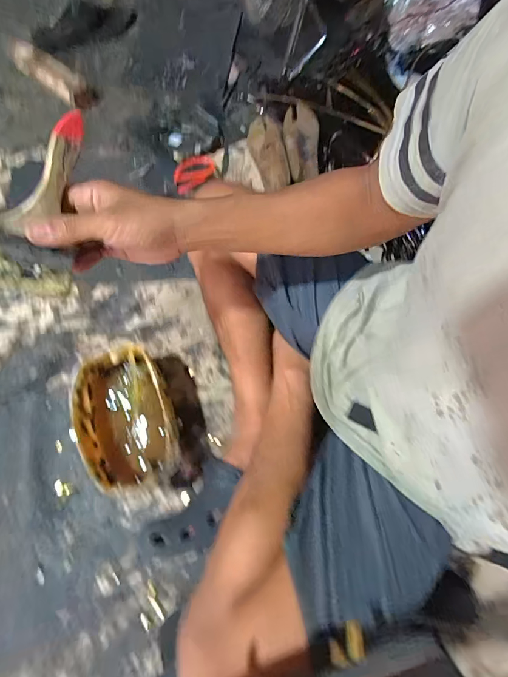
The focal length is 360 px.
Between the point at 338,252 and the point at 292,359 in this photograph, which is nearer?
the point at 338,252

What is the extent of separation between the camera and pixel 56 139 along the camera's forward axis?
0.951 ft

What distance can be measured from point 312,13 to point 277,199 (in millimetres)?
1023

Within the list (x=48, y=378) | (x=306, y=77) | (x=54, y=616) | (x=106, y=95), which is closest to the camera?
(x=54, y=616)

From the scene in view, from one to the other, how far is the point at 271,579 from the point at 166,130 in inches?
31.50

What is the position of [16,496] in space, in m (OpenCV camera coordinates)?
(-0.354, 0.225, 0.583)

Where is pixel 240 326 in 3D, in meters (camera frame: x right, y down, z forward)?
(-0.020, -0.025, 0.527)

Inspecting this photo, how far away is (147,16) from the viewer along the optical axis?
87.8 centimetres

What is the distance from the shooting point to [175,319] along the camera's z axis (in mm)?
676

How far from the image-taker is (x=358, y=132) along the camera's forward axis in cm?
71.0

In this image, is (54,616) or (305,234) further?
(54,616)

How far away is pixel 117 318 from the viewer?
0.667 metres

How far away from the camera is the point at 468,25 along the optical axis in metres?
0.833

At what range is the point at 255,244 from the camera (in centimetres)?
37.0

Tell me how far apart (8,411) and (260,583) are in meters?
0.476

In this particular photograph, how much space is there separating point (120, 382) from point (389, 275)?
448 millimetres

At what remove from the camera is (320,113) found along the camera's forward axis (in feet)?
2.501

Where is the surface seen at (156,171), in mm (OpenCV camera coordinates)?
(-211, -368, 736)

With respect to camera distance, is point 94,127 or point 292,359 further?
point 94,127

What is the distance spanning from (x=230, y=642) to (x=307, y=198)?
1.345 feet

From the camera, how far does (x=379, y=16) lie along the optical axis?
82.0cm

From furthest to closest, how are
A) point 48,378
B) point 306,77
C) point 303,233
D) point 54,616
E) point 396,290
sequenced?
point 306,77 → point 48,378 → point 54,616 → point 396,290 → point 303,233

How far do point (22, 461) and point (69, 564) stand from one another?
164mm
